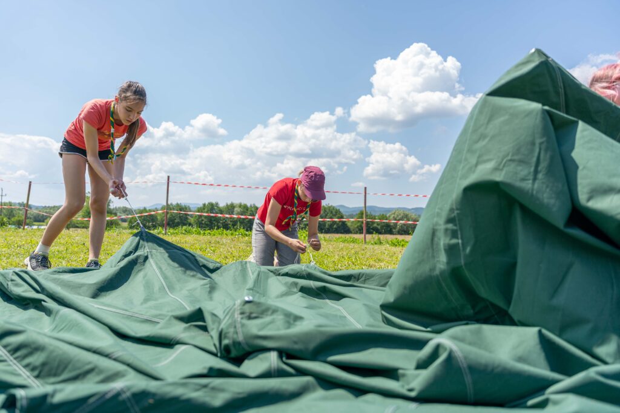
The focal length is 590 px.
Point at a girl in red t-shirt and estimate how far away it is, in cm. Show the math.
Position in the image: (98, 163)
Edge pixels: (48, 267), (128, 81)
Span in pixels = sqrt((128 - 48)^2 + (267 - 81)^2) = 202 px
True span ≈ 150.0 cm
Depth = focal length * true span / span in pixels = 590 * 150.0 / 202 = 438.1 cm
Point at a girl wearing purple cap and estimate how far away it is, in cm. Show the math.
Position in the image: (287, 217)
Edge pixels: (264, 264), (315, 166)
Span in pixels = sqrt((315 - 264)^2 + (264 - 166)^2) = 110 px
True span ≈ 85.3 cm
Depth = focal length * true span / span in pixels = 590 * 85.3 / 110 = 457.5 cm
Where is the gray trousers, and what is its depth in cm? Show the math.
Position in the image: (272, 247)
Edge pixels: (252, 237), (301, 259)
Span in pixels = sqrt((301 - 252)^2 + (259 - 237)^2) = 54 px
True span ≈ 42.8 cm
Depth = focal length * true span / span in pixels = 590 * 42.8 / 54 = 467.6 cm
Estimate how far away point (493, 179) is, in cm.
232.7
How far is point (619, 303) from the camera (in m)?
2.335
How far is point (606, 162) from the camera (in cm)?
234.1
